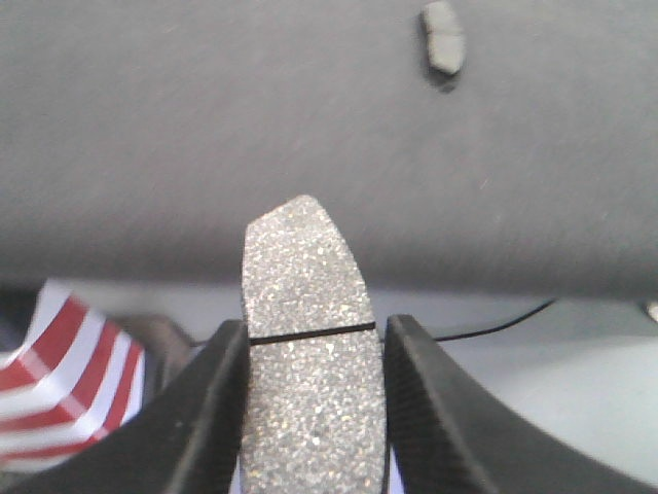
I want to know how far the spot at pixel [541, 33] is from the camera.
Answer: roughly 20.4 in
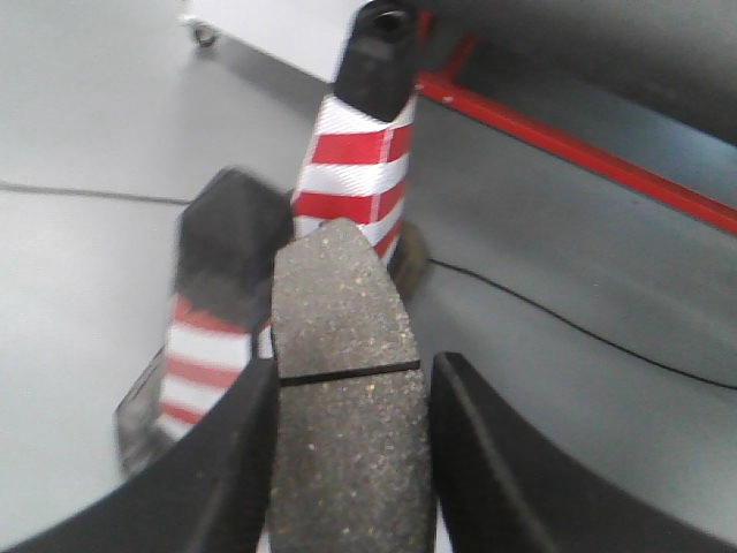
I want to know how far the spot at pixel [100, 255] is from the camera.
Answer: roughly 48.1 in
